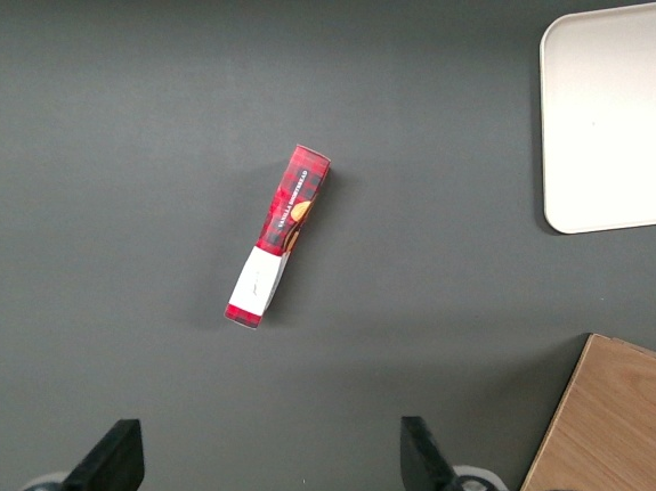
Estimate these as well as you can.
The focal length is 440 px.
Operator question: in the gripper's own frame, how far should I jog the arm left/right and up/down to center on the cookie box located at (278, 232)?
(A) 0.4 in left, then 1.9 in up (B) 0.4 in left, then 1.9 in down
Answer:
A
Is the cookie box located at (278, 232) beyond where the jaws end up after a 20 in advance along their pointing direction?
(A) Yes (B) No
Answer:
B
